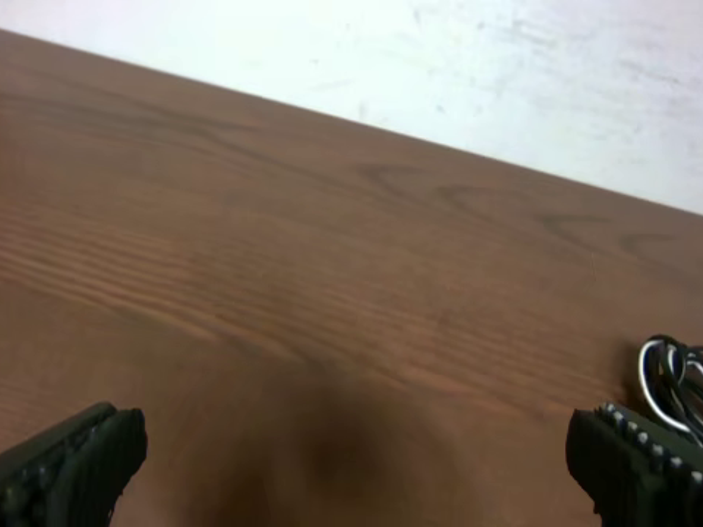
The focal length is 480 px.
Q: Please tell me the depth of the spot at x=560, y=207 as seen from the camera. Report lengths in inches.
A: Somewhere near 21.0 in.
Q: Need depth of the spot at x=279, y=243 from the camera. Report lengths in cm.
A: Roughly 41.0 cm.
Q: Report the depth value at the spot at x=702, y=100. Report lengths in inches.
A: That's 19.5 in.
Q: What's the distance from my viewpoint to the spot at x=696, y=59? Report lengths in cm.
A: I'd say 47.1 cm.
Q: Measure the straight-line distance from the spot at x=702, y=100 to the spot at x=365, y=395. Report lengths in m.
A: About 0.482 m, straight-line.
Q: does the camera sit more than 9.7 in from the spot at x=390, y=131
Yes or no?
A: Yes.
